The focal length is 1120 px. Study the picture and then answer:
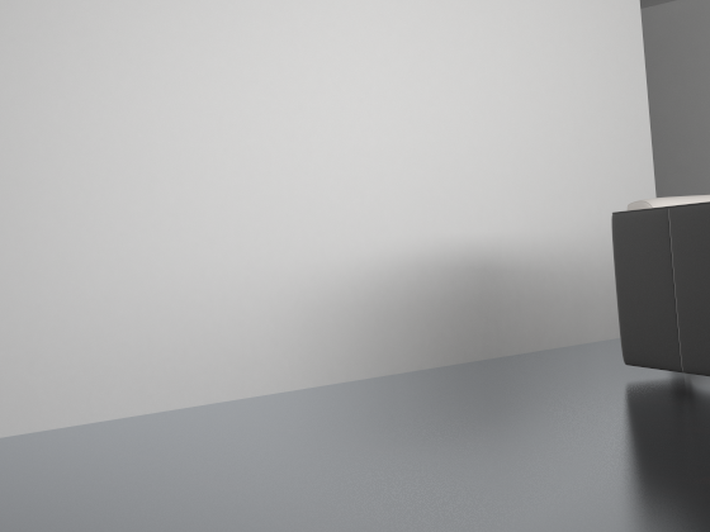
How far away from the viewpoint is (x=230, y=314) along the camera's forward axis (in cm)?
457

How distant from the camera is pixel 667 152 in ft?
26.8

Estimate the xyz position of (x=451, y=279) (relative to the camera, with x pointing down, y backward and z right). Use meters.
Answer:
(0.06, -5.44, 0.47)

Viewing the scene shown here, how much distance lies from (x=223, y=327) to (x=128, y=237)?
0.56 metres

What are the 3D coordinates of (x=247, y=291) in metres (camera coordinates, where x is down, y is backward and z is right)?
(0.10, -4.63, -0.44)

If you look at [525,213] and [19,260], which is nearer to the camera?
[19,260]

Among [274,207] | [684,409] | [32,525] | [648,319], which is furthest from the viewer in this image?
[274,207]

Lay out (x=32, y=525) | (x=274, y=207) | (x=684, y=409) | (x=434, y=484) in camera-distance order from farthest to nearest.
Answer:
(x=274, y=207)
(x=684, y=409)
(x=434, y=484)
(x=32, y=525)

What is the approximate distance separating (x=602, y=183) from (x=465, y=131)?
114 cm

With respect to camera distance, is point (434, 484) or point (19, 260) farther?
point (19, 260)

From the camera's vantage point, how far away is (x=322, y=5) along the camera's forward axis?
195 inches

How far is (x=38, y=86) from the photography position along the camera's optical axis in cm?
402

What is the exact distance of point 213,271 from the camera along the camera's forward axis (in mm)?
4515

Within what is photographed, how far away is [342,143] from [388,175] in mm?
307

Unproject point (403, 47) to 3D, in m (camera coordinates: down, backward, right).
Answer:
(-1.05, -5.29, 0.23)

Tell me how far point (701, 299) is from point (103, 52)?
2385 millimetres

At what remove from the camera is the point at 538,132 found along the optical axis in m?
5.94

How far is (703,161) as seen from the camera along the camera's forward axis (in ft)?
26.1

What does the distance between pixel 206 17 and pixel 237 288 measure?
3.69 ft

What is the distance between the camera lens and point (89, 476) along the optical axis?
306cm

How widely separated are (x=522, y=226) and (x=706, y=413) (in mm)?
2440

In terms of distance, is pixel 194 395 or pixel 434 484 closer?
pixel 434 484

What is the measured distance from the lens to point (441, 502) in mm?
2488
